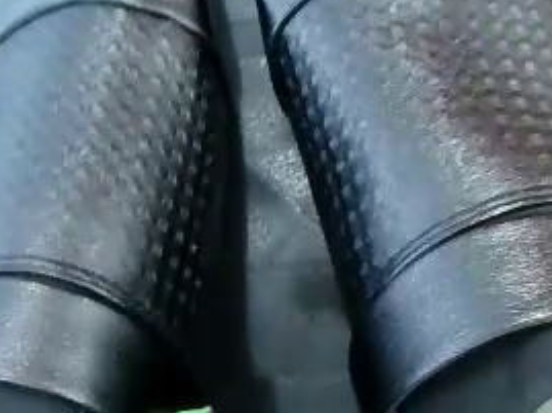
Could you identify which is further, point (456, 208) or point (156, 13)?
point (156, 13)

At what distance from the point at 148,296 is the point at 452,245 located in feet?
0.221

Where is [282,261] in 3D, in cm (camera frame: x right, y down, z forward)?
(0.2, 1.7, 22.4)

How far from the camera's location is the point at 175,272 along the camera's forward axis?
6.69 inches

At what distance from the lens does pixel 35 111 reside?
0.572 feet

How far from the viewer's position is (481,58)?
0.508 ft

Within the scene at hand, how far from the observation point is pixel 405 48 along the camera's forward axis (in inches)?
6.30

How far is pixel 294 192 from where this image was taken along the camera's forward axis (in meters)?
0.224

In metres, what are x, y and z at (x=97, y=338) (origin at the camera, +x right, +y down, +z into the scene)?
(-0.038, 0.027, 0.152)

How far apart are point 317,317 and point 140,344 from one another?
7.7 centimetres

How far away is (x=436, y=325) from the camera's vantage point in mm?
132

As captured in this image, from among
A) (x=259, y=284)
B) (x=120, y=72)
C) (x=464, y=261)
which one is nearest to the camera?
(x=464, y=261)

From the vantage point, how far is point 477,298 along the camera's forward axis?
129 millimetres

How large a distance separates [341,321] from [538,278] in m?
0.100

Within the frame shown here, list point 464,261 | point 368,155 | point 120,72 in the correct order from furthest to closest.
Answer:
1. point 120,72
2. point 368,155
3. point 464,261

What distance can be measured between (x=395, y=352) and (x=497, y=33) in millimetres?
74

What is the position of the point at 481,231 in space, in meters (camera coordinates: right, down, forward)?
(0.038, 0.005, 0.136)

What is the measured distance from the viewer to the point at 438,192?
0.144 meters

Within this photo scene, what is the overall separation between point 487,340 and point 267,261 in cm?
10.8

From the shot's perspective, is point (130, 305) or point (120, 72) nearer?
point (130, 305)

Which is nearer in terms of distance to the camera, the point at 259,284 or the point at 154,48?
the point at 154,48

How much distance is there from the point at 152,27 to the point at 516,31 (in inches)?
3.53

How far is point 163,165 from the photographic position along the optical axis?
0.577 ft
